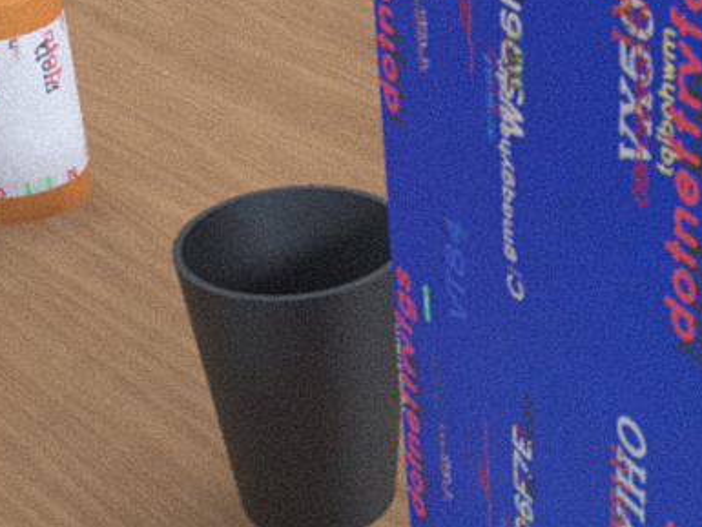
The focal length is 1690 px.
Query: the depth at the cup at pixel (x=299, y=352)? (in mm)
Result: 566 mm
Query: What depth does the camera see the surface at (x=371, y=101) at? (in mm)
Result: 959 mm
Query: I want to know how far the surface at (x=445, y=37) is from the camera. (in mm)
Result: 357 mm
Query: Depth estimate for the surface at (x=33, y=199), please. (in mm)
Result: 852 mm
